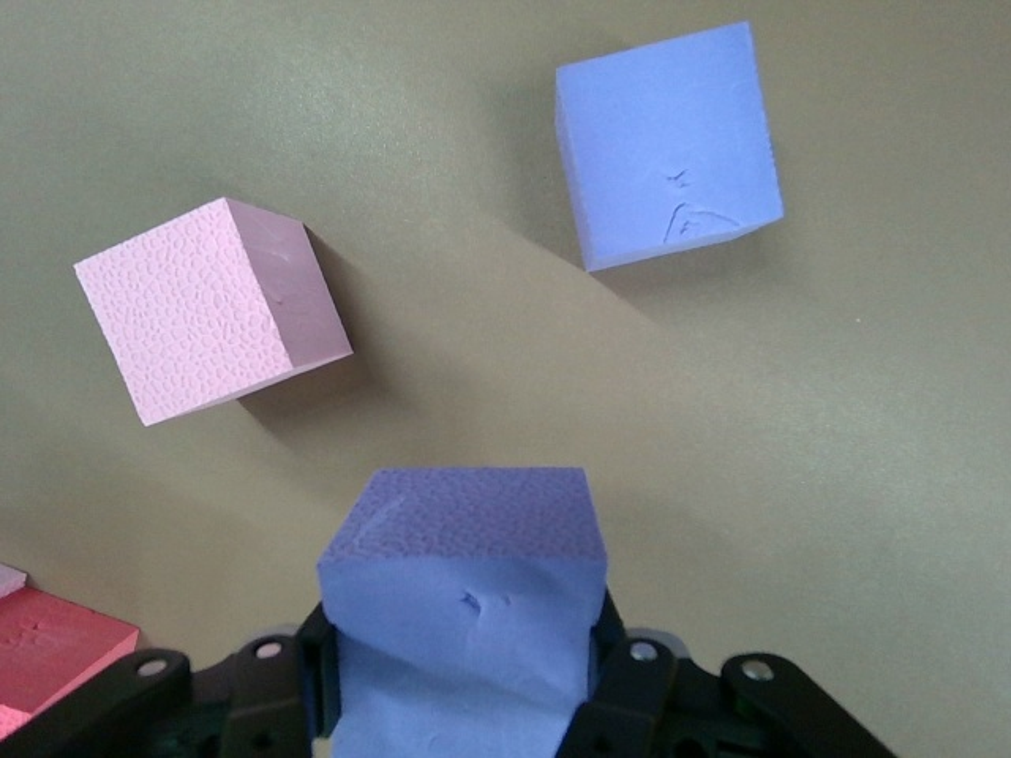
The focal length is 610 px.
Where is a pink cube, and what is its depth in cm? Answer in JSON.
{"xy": [204, 308], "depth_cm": 20.4}
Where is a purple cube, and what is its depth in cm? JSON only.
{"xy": [466, 600], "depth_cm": 12.6}
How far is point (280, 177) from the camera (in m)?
0.259
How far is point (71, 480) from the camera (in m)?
0.285
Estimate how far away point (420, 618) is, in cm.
12.7
